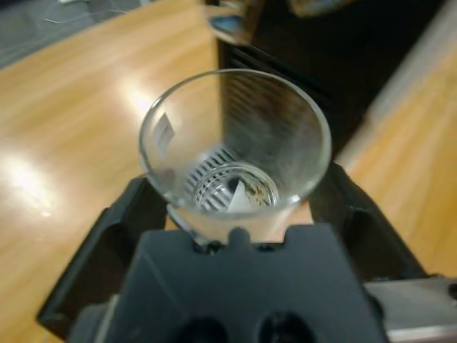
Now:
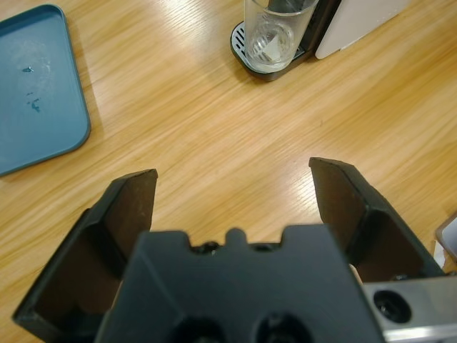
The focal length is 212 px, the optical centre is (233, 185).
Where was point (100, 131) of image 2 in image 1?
out of view
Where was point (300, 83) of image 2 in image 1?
hidden
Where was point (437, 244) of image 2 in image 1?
out of view
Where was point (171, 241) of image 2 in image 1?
on the gripper
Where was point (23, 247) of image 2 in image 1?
out of view
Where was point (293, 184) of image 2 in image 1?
out of view
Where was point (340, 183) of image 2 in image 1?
on the gripper
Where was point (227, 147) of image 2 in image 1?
out of view
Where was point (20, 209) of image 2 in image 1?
out of view
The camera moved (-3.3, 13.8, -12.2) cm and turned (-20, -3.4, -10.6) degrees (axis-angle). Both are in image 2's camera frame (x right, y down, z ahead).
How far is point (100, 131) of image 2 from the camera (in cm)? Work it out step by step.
In image 1: out of view, so can't triangulate
Depth by eye ~ 28.1 cm
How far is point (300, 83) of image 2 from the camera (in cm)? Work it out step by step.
In image 1: hidden, so can't triangulate
Depth by eye ~ 29.4 cm
